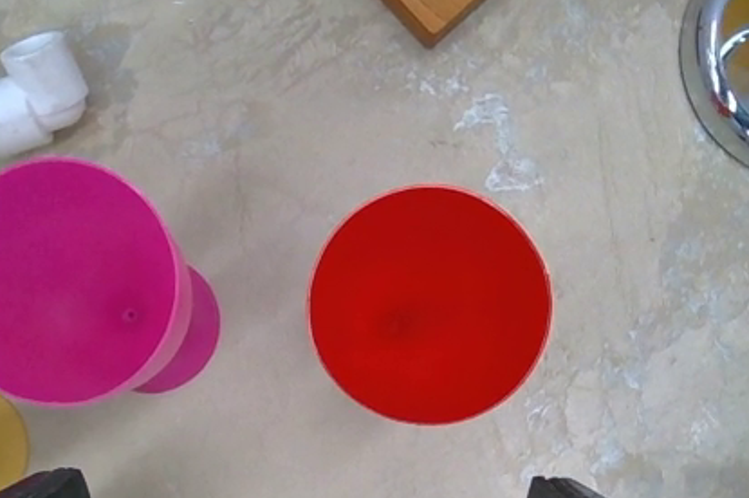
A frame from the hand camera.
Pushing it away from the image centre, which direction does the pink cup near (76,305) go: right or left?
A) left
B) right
A
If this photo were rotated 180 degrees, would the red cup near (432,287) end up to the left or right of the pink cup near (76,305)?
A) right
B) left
B
